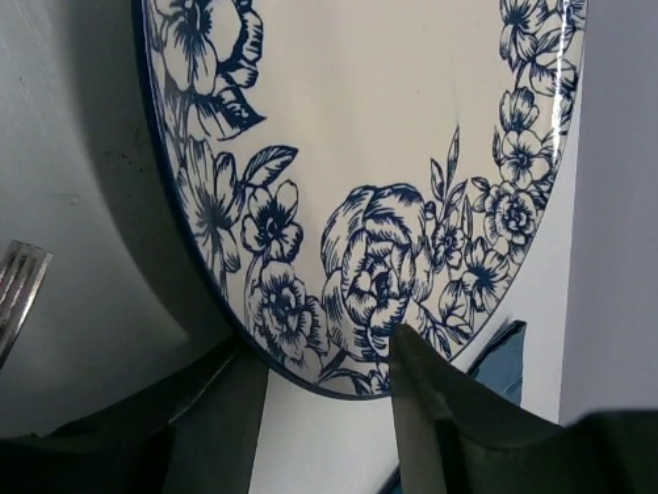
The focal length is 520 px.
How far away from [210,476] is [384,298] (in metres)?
0.102

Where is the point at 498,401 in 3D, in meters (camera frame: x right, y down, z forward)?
(0.030, 0.027, 0.087)

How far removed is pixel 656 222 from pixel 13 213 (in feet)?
1.312

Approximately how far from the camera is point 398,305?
188 mm

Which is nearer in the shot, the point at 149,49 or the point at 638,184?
the point at 149,49

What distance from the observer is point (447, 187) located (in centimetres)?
20.7

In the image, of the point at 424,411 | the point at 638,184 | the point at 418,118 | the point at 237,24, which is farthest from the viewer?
the point at 638,184

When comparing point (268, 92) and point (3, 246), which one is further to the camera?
point (268, 92)

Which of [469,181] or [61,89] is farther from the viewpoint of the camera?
[469,181]

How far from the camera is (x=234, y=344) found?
12.2cm

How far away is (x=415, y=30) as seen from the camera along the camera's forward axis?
0.581 feet

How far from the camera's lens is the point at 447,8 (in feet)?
0.618

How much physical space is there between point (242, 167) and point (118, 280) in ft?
0.124

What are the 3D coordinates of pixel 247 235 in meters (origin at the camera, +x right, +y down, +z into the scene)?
(-0.020, -0.003, 0.125)

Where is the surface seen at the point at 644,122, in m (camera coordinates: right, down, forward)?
(0.211, -0.083, 0.338)

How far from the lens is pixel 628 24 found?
31.8cm

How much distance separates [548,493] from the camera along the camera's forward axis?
0.145 feet

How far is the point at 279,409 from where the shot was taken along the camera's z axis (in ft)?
0.545

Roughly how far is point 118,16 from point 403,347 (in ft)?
0.303

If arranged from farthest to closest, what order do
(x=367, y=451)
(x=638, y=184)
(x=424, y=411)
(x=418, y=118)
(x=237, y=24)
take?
1. (x=638, y=184)
2. (x=367, y=451)
3. (x=418, y=118)
4. (x=237, y=24)
5. (x=424, y=411)

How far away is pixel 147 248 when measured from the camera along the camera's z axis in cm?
11.9

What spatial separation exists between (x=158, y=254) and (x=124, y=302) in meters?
0.013
